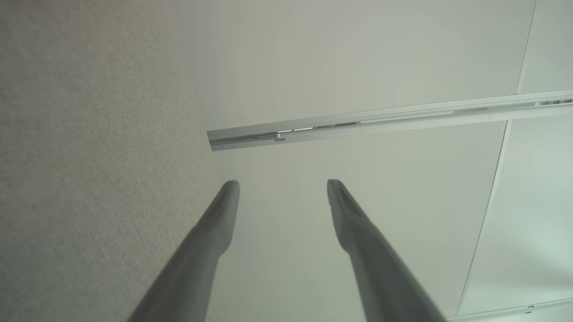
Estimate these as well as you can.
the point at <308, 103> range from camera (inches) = 25.3
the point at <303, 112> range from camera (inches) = 25.7
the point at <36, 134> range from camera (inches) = 4.5
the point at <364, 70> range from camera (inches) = 23.7
